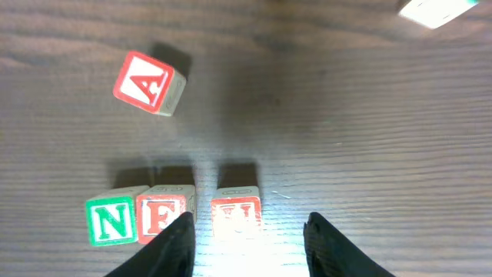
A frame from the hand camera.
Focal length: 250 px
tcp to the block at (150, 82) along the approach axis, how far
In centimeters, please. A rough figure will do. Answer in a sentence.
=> Along the gripper's pointing direction, the block at (150, 82) lies ahead of the fingertips by 8 cm.
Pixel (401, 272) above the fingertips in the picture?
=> No.
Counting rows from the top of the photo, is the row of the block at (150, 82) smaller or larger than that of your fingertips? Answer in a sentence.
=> The row number is smaller for the block at (150, 82).
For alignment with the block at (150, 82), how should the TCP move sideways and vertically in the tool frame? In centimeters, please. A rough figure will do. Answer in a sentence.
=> Depth aside, aligning with the block at (150, 82) needs a move of 6 cm to the left and 4 cm up.
